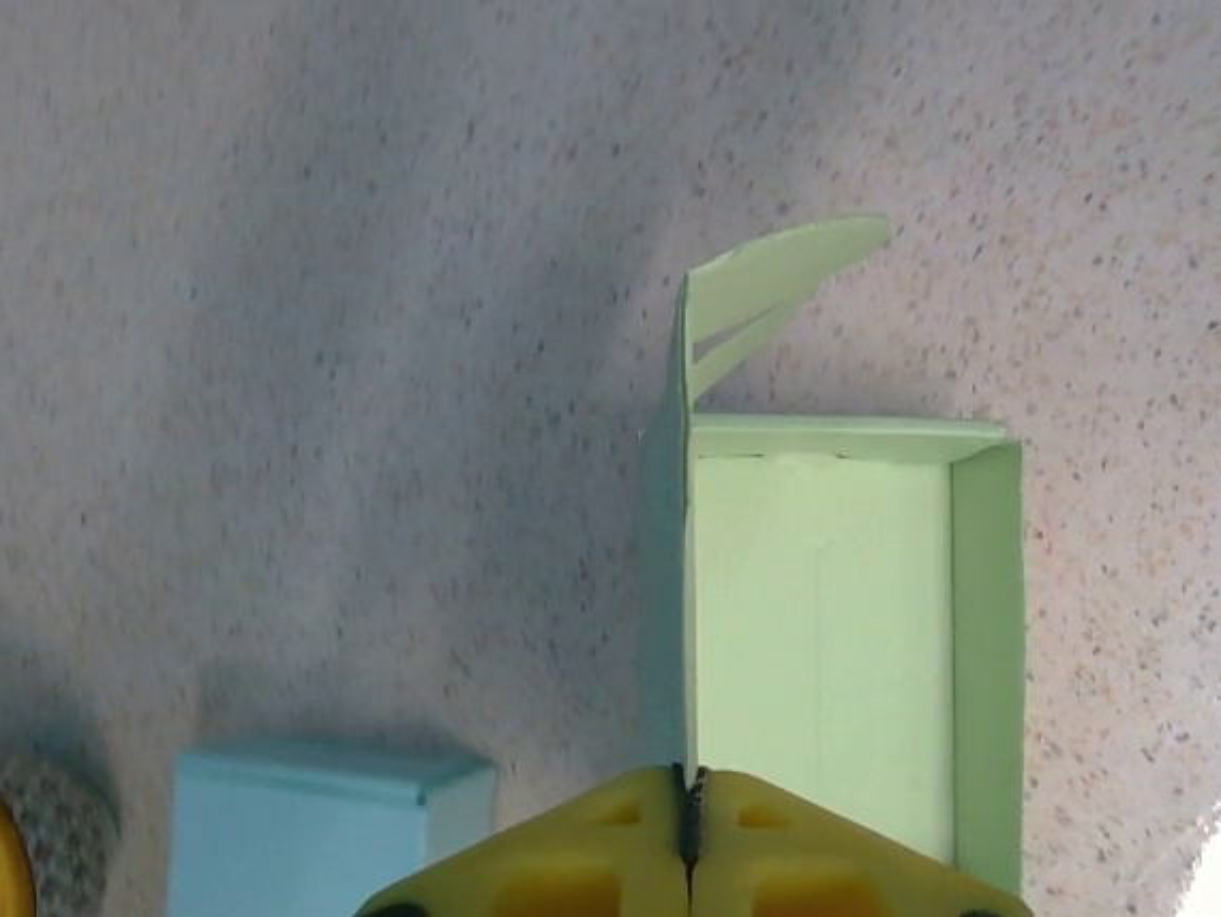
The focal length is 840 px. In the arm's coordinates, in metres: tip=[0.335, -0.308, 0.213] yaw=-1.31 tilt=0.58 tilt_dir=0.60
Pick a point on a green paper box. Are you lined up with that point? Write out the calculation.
Green paper box: pixel (832, 643)
Going straight down, the gripper lands at: (817, 656)
Offset right in the image ≈ 0.005 m
Offset up in the image ≈ 0.004 m
Image right, in the arm's axes = (cos(yaw), sin(yaw)) = (cos(-1.31), sin(-1.31)) = (0.258, -0.966)
Image up, in the arm's axes = (-sin(yaw), cos(yaw)) = (0.966, 0.258)
Move = offset right × image right + offset up × image up = 0.005 × (0.258, -0.966) + 0.004 × (0.966, 0.258) = (0.005, -0.004) m
New position = tip + move = (0.335, -0.308) + (0.005, -0.004) = (0.340, -0.312) m
Length of the move = √(0.005² + (-0.004)²) = 0.006 m
Lined up (within 0.02 m)? 0.006 < 0.02, so yes
